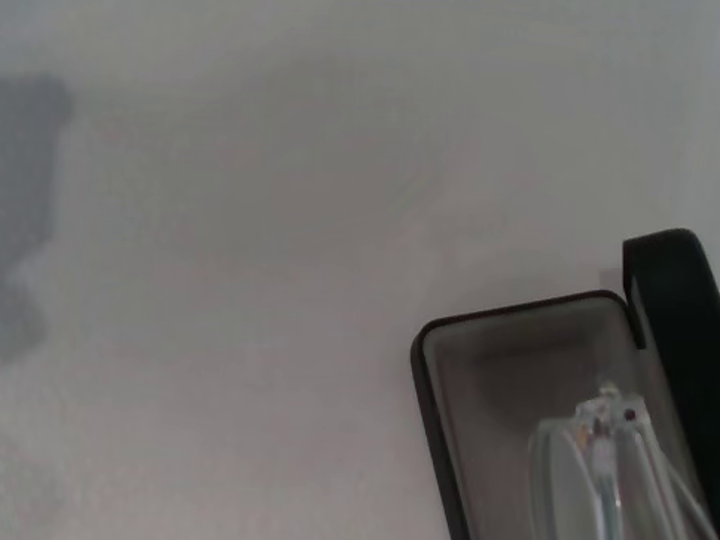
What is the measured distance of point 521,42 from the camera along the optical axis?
0.308 meters

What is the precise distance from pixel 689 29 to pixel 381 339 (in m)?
0.161

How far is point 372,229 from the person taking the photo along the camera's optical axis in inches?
11.17

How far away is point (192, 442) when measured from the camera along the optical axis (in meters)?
0.262

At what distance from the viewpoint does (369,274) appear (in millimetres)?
280

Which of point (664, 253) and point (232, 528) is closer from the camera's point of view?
point (664, 253)

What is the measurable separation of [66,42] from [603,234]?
182 millimetres

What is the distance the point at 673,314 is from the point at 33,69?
0.666 ft

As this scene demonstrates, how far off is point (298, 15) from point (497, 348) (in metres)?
0.130

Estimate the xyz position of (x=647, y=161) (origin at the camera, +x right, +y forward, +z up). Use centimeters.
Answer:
(9.7, 30.1, 3.7)

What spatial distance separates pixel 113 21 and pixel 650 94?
18.1 cm

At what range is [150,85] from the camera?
28.7 cm

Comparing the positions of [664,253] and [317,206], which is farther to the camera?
[317,206]

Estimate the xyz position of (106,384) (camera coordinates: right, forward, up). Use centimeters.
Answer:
(-7.2, 26.2, -3.3)

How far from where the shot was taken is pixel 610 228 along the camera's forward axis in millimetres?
292

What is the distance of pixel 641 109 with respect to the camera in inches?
12.08

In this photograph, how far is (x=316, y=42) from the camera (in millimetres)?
298

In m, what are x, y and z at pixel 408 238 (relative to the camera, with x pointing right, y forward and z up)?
(0.015, 0.284, 0.010)

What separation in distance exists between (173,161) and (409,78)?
82mm

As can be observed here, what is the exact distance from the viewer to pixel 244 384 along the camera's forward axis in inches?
10.55

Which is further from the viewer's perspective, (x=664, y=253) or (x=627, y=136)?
(x=627, y=136)
